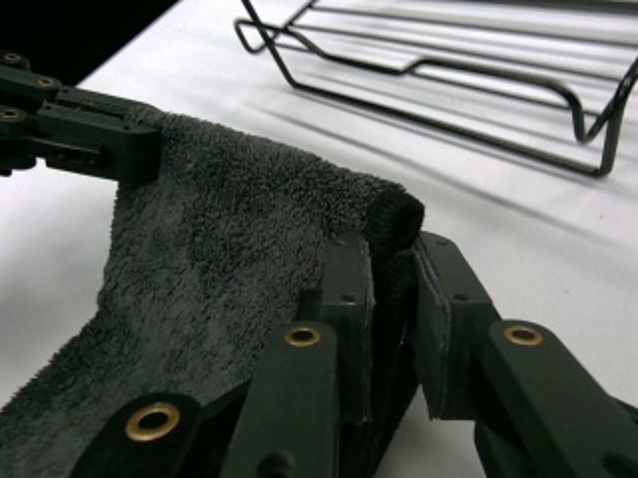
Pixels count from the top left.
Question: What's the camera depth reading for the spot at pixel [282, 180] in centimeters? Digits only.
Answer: 12.8

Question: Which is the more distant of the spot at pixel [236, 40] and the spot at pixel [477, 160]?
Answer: spot at pixel [236, 40]

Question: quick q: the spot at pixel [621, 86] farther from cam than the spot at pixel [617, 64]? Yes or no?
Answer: no

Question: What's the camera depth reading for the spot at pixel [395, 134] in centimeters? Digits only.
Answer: 22.2

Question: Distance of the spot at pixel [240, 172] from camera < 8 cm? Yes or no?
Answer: no

